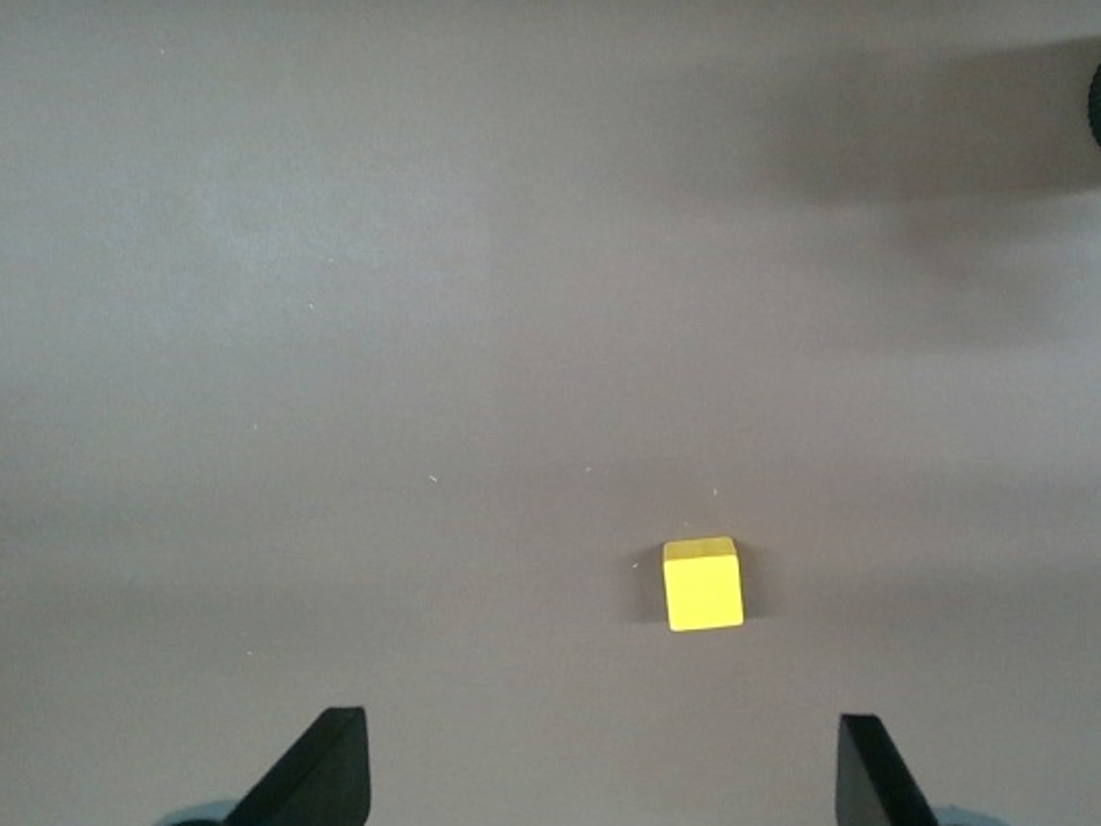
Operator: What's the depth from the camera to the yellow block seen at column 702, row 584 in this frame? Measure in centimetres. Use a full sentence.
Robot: From the viewpoint of this photo, the yellow block seen at column 702, row 584 is 52.8cm away.
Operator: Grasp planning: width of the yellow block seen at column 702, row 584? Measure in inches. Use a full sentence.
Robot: To fit around the yellow block seen at column 702, row 584, the fingers should spread 2.0in.
